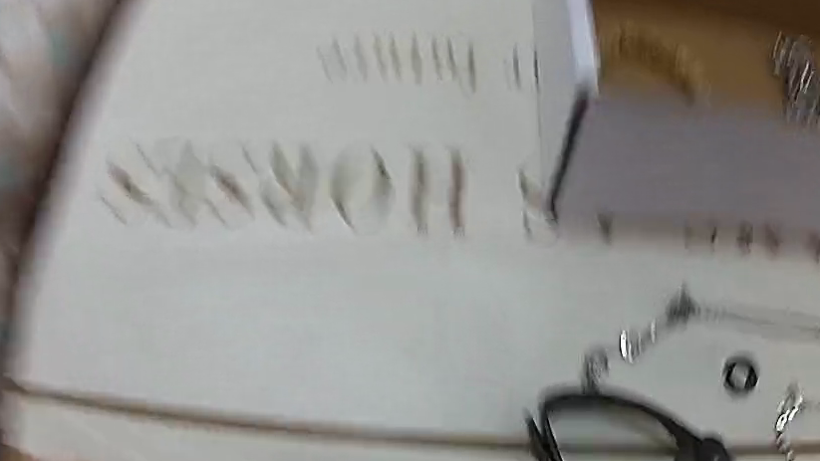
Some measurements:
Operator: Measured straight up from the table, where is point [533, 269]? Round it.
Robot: Approx. 0cm.
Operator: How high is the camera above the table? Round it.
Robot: Approx. 19cm.
